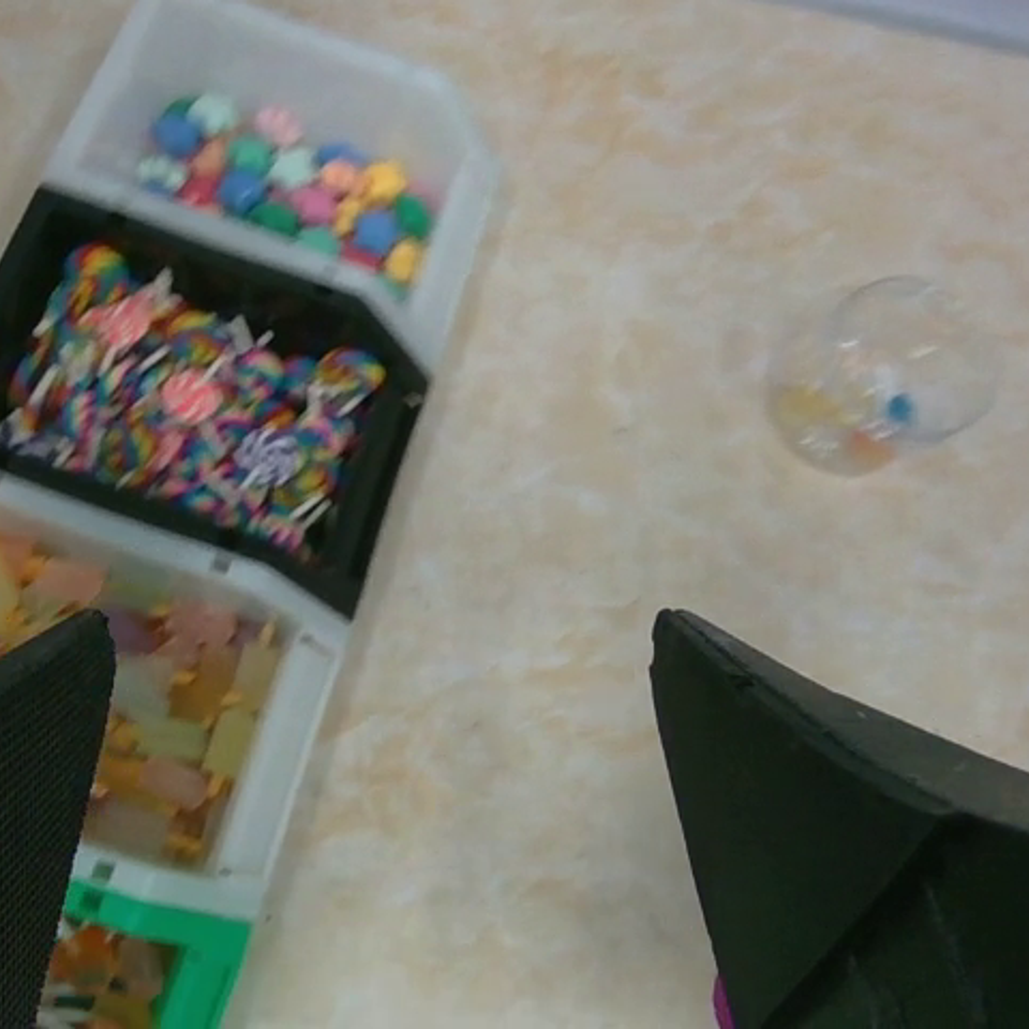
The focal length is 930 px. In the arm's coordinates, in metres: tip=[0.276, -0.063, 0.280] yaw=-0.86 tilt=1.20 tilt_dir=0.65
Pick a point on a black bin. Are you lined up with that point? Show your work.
Black bin: pixel (189, 399)
Where the gripper would land if lowered straight down: (290, 749)
Offset right in the picture ≈ -0.048 m
Offset up in the picture ≈ 0.143 m
Picture right, in the arm's axes = (cos(yaw), sin(yaw)) = (cos(-0.86), sin(-0.86)) = (0.652, -0.758)
Picture up, in the arm's axes = (-sin(yaw), cos(yaw)) = (0.758, 0.652)
Move = offset right × picture right + offset up × picture up = -0.048 × (0.652, -0.758) + 0.143 × (0.758, 0.652) = (0.077, 0.130) m
New position = tip + move = (0.276, -0.063) + (0.077, 0.130) = (0.353, 0.067) m
Length of the move = √(0.077² + 0.130²) = 0.151 m
Lined up (within 0.02 m)? 0.151 ≥ 0.02, so no
